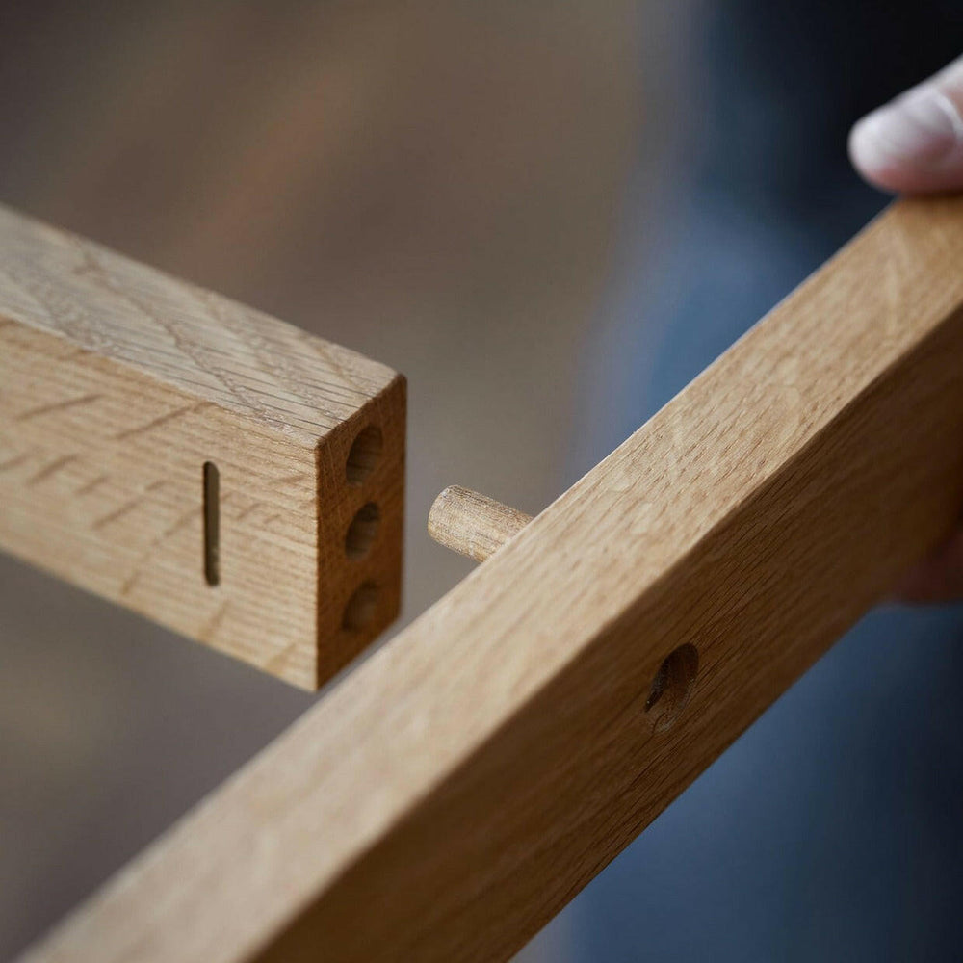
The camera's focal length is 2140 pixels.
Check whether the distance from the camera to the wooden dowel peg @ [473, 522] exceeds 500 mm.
no
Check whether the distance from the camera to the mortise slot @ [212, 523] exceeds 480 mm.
no
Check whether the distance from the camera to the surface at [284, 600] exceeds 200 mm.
yes
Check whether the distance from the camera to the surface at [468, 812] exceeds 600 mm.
no
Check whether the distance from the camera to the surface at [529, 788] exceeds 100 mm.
yes
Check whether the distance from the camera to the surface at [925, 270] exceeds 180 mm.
yes
